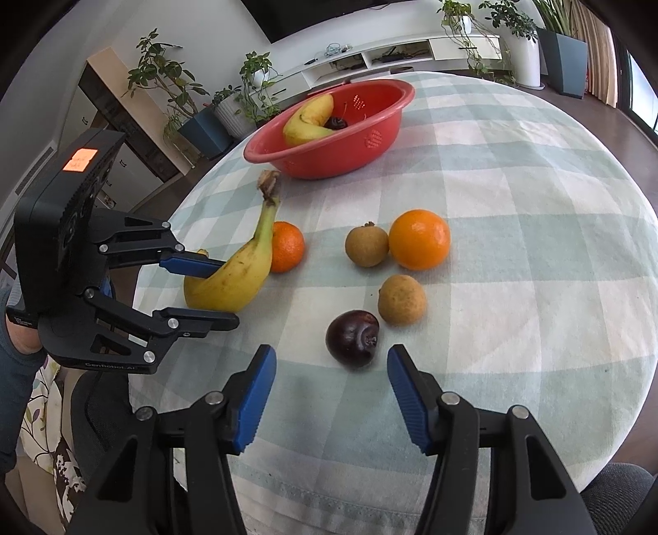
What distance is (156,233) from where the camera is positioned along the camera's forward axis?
0.528 feet

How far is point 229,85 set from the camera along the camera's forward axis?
1646 millimetres

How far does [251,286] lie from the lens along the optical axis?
6.17 inches

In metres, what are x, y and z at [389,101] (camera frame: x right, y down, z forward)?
(0.069, -0.213, 0.229)

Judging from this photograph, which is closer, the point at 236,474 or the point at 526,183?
the point at 236,474

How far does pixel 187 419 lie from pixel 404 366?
0.083 metres

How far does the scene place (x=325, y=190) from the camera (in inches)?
9.09

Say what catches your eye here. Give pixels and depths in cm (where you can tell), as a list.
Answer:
- red colander bowl [370, 144]: 19.5 cm
- white low shelf [391, 54]
- dark purple fruit [353, 338]: 12.2 cm
- round table [535, 206]: 13.1 cm
- banana [302, 133]: 18.7 cm
- big orange [420, 239]: 12.9 cm

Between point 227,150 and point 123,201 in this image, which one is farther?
point 123,201

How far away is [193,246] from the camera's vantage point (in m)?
0.289

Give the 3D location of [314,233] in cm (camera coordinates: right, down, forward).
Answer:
(-1.3, -4.3, 20.5)

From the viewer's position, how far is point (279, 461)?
11.5 centimetres

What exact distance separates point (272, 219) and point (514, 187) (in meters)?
0.184

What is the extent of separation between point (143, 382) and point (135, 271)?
2.296 m

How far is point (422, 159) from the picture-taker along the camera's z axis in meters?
0.200

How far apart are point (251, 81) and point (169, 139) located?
1361 millimetres

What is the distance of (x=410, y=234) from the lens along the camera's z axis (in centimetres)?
13.2

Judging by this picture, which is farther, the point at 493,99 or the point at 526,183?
the point at 493,99
